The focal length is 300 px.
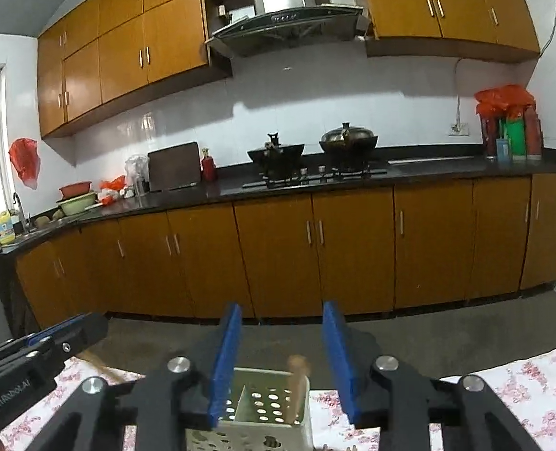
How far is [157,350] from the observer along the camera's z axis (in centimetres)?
147.4

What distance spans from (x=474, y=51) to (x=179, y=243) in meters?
2.161

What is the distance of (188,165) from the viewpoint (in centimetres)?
197.0

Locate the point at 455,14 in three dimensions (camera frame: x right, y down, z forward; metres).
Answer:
(0.982, -1.203, 1.093)

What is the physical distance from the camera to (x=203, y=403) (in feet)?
0.222

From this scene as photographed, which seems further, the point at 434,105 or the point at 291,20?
the point at 434,105

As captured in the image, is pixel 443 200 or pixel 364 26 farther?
pixel 364 26

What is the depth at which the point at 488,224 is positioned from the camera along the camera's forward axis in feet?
3.983

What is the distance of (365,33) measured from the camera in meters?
1.460

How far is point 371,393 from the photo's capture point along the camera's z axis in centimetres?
7.1

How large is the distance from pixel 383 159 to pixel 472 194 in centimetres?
68.5

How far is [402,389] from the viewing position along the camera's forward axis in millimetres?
67

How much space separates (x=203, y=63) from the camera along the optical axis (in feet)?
4.726

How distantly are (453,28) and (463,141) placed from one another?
0.774 meters

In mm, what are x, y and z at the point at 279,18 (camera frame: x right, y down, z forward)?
(2, -1070, 1244)

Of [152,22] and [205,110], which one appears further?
[205,110]

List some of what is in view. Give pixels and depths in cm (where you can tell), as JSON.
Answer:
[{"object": "counter", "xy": [383, 180], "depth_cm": 126.8}, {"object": "stove", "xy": [313, 164]}, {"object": "grey floor", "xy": [452, 336], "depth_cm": 119.4}, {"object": "wooden-handled utensil", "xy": [297, 387], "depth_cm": 22.9}, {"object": "pale green perforated utensil holder", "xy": [258, 440], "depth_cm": 20.4}]

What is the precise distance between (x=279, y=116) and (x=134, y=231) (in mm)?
1156
